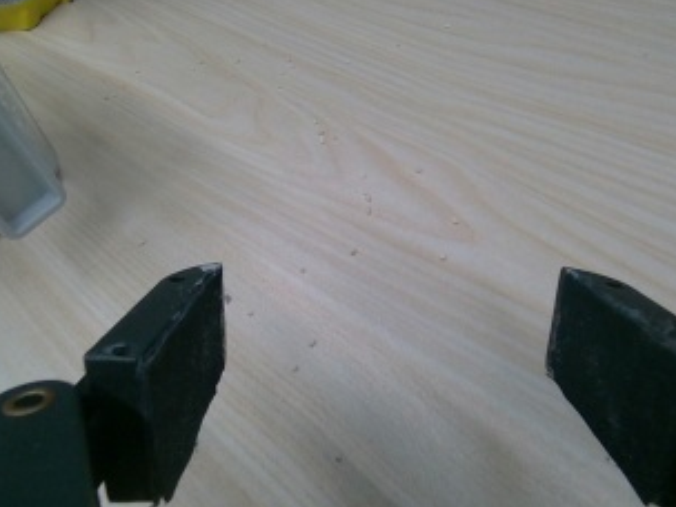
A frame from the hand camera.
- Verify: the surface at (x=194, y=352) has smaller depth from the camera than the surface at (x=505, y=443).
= yes
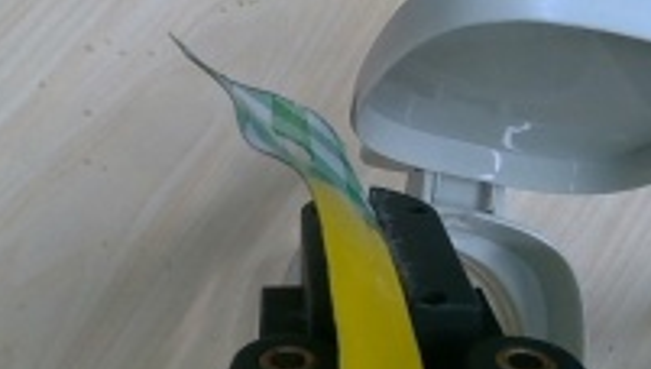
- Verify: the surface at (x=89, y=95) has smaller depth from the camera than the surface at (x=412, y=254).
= no
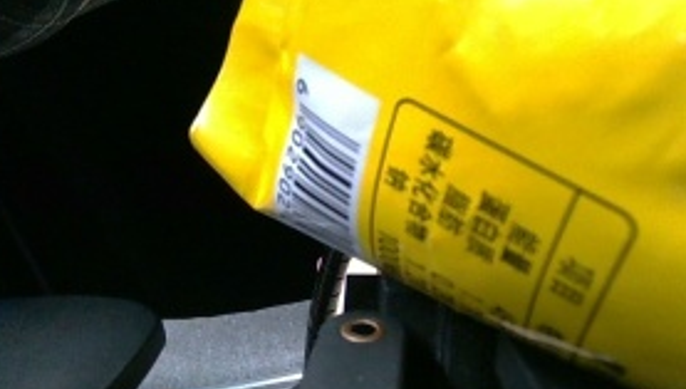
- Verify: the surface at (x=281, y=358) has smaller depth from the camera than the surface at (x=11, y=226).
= no
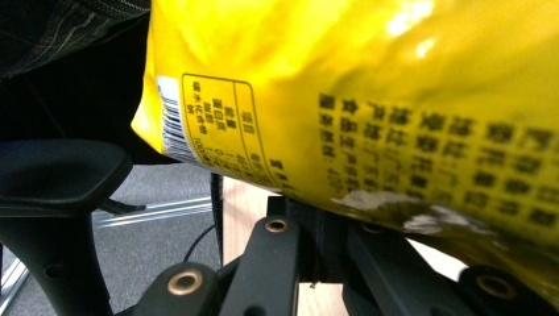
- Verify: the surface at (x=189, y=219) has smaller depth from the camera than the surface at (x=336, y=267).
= no
